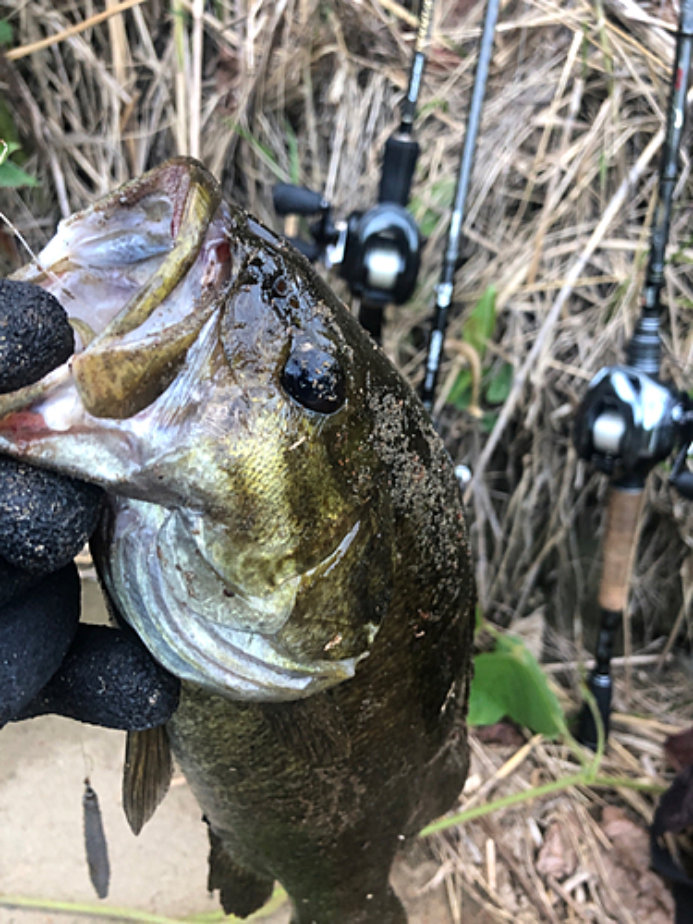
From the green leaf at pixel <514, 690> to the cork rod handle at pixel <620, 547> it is 12.1 cm.
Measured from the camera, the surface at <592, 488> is 73.6 cm away.
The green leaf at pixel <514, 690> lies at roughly 63.4 cm from the camera.
